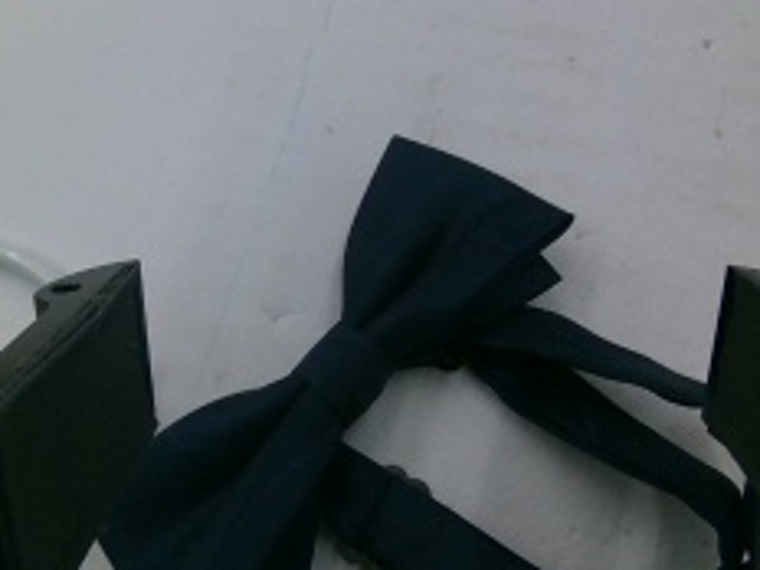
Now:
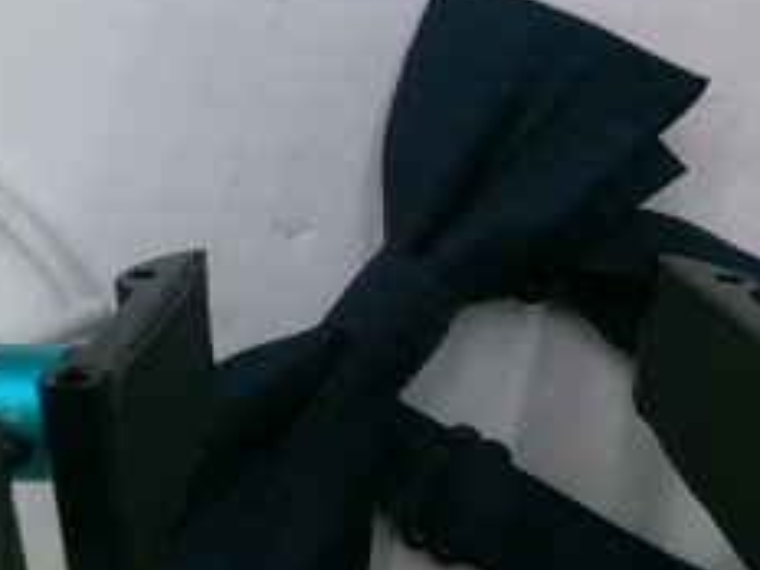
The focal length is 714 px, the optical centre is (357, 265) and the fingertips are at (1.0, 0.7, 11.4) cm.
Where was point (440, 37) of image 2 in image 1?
[389, 178]
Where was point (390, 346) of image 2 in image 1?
[339, 391]
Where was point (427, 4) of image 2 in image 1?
[382, 157]
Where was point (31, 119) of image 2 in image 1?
[91, 224]
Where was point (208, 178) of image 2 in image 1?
[216, 273]
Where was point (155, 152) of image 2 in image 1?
[179, 252]
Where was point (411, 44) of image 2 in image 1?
[369, 183]
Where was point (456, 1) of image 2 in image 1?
[403, 155]
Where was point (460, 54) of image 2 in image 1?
[402, 189]
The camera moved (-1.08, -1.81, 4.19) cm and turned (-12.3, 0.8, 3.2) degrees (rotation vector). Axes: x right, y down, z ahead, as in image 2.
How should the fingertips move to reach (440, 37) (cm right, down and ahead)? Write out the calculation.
In image 1: (389, 178)
Lens distortion: small
Corrected for the turn = (389, 178) rotated by (12.3, -0.8, -3.2) degrees = (371, 14)
Shift in x = 371 − 440 = -69 px
Pixels from centre = 371 − 357 = 14 px
Depth = (focal length × move right − pixels from centre × move ahead) ÷ shift = (714 × (-1.08) − 14 × 4.19) ÷ (-69) = (-771.12 − 58.66) ÷ (-69) = -829.78 ÷ (-69) = 12.0 cm
Right of the camera = (x − centre x) × depth ÷ focal length = (440 − 357) × 12.0 ÷ 714 = 1.4 cm
Down from the camera = (y − centre y) × depth ÷ focal length = (37 − 265) × 12.0 ÷ 714 = -3.8 cm
Offset = (right, down, depth) − fingertips = (1.4, -3.8, 12.0) − (1.0, 0.7, 11.4) = (0.4, -4.5, 0.6) cm
Between the fingers? no
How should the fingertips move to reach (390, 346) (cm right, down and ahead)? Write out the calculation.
In image 1: (339, 391)
Lens distortion: small
Corrected for the turn = (339, 391) rotated by (12.3, -0.8, -3.2) degrees = (332, 238)
Shift in y = 238 − 346 = -108 px
Pixels from centre = 238 − 265 = -27 px
Depth = (focal length × move down − pixels from centre × move ahead) ÷ shift = (714 × (-1.81) − (-27) × 4.19) ÷ (-108) = (-1292.34 − (-113.13)) ÷ (-108) = -1179.21 ÷ (-108) = 10.9 cm
Right of the camera = (x − centre x) × depth ÷ focal length = (390 − 357) × 10.9 ÷ 714 = 0.5 cm
Down from the camera = (y − centre y) × depth ÷ focal length = (346 − 265) × 10.9 ÷ 714 = 1.2 cm
Offset = (right, down, depth) − fingertips = (0.5, 1.2, 10.9) − (1.0, 0.7, 11.4) = (-0.5, 0.5, -0.5) cm
Between the fingers? yes
